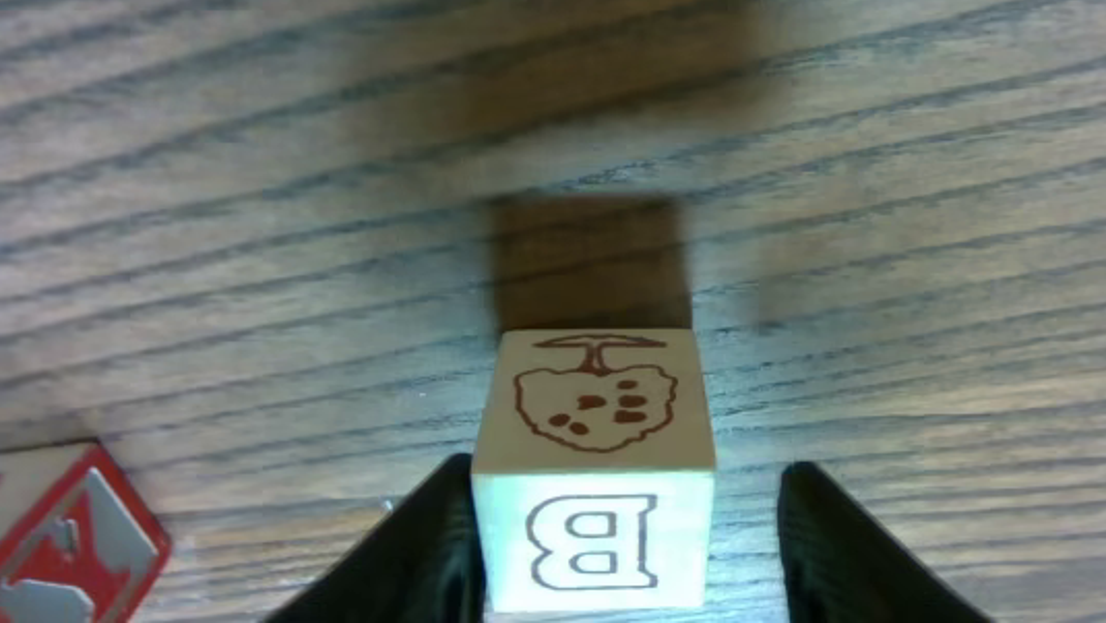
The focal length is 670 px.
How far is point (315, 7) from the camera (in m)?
0.084
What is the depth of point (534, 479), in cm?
8.0
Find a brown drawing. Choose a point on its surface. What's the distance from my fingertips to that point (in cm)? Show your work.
Where the fingertips would meet: pixel (652, 494), depth ≈ 9.5 cm
Brown drawing: pixel (592, 406), depth ≈ 9.0 cm
Forward = object depth - fingertip depth = 9.0 - 9.5 = -0.5 cm
Right of the fingertips ≈ -0.8 cm
Down from the fingertips ≈ -1.4 cm
Total distance = √(forward² + right² + down²) = √((-0.5)² + (-0.8)² + (-1.4)²) = 1.7 cm
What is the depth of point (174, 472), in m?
0.119
